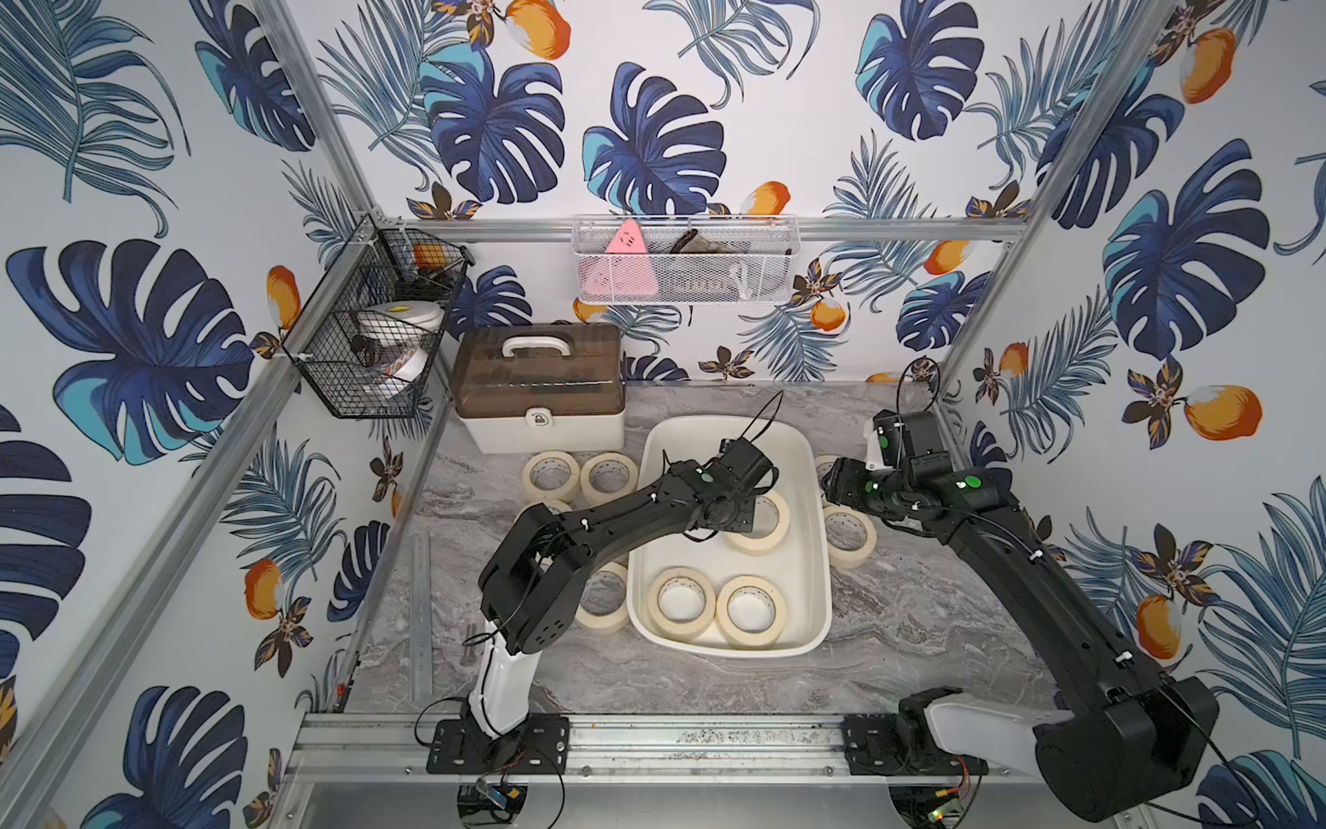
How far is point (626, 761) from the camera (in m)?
0.75
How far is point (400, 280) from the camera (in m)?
0.99
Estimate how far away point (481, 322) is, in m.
1.14
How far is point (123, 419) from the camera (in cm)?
51.9
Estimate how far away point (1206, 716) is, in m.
0.39
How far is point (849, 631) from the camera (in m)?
0.87
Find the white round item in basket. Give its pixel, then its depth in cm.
(400, 326), 81.0 cm
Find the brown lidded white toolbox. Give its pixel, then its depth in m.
(520, 388), 0.935 m
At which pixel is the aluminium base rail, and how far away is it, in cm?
(646, 752), 76.6 cm
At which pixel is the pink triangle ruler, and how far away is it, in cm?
(625, 271), 88.8 cm
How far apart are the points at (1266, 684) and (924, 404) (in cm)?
72.6
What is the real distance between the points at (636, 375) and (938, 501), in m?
0.83
